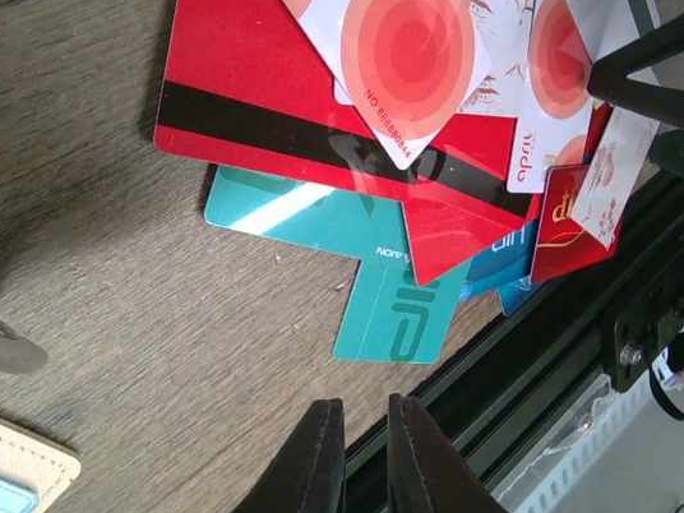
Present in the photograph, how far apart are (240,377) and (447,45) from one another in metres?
0.128

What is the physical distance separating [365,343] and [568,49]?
146mm

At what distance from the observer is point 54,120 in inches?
4.57

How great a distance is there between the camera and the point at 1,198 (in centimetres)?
11.5

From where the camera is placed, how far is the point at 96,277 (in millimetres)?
131

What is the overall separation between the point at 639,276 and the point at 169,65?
0.928ft

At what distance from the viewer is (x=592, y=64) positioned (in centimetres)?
21.1

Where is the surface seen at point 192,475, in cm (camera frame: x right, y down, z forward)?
(-4.9, 7.1, 16.6)

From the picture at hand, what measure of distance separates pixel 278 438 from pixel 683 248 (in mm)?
270

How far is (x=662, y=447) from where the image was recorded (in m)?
0.408

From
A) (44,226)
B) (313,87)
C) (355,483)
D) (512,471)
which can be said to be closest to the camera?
(44,226)

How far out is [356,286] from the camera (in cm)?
17.9

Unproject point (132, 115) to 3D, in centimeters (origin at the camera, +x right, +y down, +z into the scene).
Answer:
(-5.2, -3.5, 12.4)

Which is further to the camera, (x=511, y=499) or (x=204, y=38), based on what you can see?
(x=511, y=499)

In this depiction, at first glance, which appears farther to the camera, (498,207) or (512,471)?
(512,471)

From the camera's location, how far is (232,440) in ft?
0.559

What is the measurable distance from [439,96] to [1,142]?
124 millimetres

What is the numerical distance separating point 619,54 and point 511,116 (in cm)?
5.7

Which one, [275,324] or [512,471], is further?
[512,471]

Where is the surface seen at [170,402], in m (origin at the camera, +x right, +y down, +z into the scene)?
(-0.052, 0.044, 0.153)

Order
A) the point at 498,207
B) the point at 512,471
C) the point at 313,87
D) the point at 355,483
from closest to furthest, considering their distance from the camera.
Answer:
the point at 313,87
the point at 498,207
the point at 355,483
the point at 512,471

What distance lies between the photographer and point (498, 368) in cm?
25.4

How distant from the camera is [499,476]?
0.270 metres
